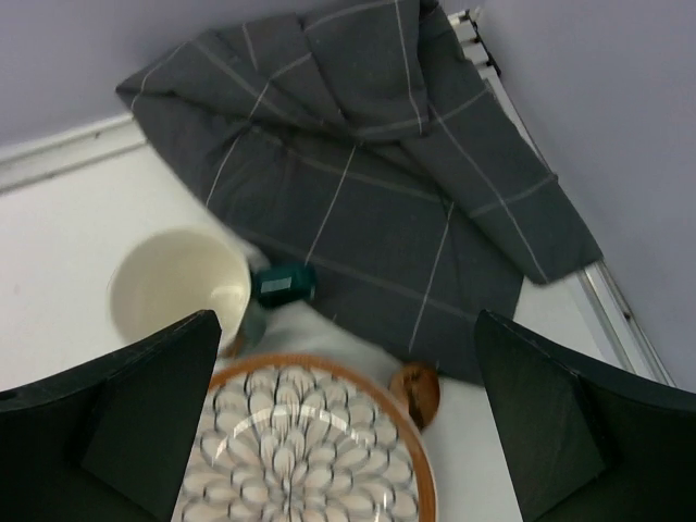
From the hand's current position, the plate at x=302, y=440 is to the left.
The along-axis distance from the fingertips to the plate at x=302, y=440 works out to 27 millimetres.
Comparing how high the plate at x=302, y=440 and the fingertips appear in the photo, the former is lower.
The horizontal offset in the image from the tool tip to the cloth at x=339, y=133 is 5 millimetres to the left.
